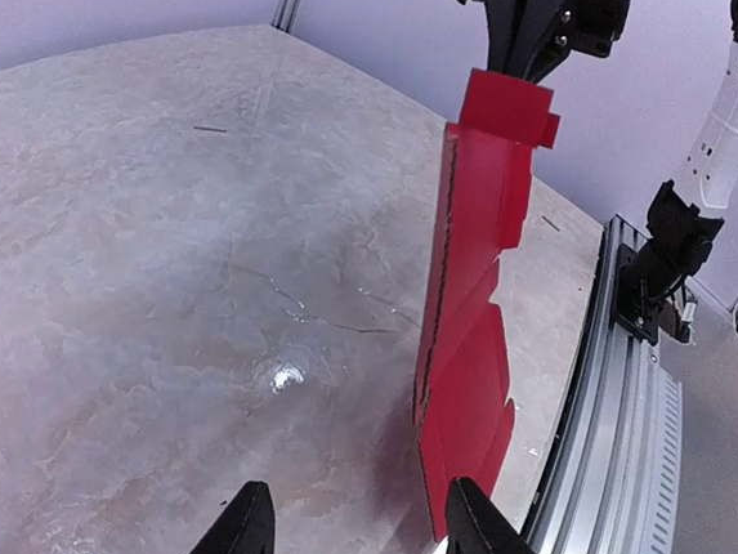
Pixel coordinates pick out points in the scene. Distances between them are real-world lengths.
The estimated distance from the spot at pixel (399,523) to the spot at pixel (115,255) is 10.1 in.
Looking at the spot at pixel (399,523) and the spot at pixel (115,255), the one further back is the spot at pixel (115,255).
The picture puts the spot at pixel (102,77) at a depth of 17.5 in.
